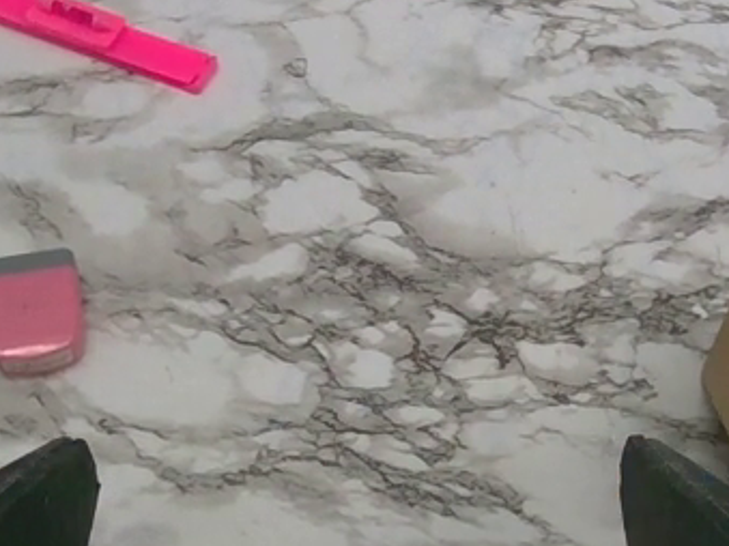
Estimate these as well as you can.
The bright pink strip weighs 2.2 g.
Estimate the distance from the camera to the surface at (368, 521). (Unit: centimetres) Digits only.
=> 38.9
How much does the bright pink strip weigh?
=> The bright pink strip weighs 2.2 g.
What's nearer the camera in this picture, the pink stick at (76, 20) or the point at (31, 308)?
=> point at (31, 308)
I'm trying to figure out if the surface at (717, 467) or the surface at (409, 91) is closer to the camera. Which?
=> surface at (717, 467)
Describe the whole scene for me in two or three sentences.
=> A wrist or gripper camera looks down at a white surface with grey marble veining. A bright pink strip lies at the top left, a pinkish-red object with a grey end sits at the left edge, and part of a tan object shows at the right edge. Two dark gripper tips poke in at the bottom corners.
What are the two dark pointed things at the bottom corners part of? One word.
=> Gripper
